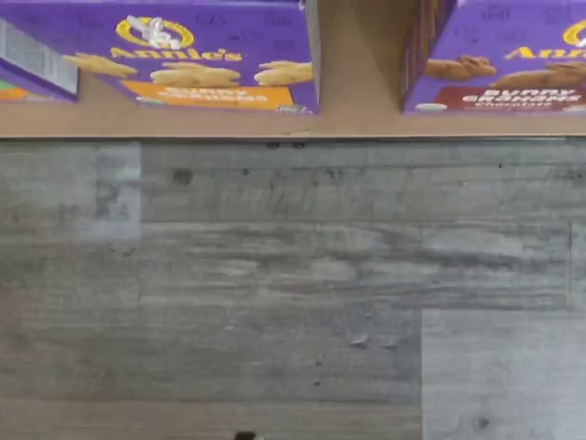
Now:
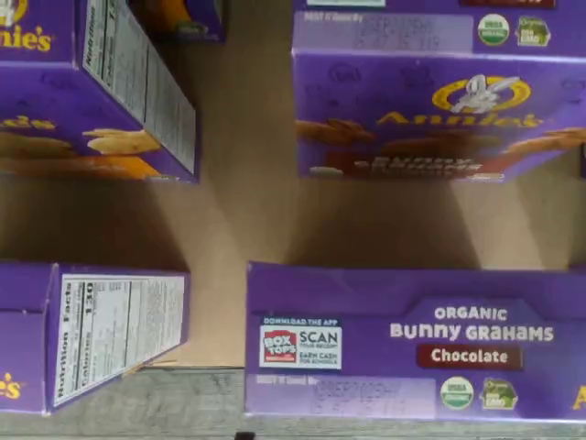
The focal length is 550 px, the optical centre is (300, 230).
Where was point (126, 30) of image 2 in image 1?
out of view
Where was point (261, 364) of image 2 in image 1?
out of view
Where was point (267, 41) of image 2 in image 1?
out of view
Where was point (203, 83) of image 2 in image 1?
out of view
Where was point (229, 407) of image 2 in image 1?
[342, 196]
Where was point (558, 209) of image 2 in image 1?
out of view
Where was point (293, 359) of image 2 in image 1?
out of view
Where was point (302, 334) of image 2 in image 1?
out of view
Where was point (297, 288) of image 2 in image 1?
out of view
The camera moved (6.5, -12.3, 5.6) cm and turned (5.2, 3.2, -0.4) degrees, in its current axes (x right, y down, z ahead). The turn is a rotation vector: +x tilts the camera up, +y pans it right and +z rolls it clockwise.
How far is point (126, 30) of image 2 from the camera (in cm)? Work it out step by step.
In image 1: out of view, so can't triangulate
Depth ~ 22.4 cm
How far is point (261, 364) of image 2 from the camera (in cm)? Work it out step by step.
In image 1: out of view, so can't triangulate
Depth ~ 16.6 cm
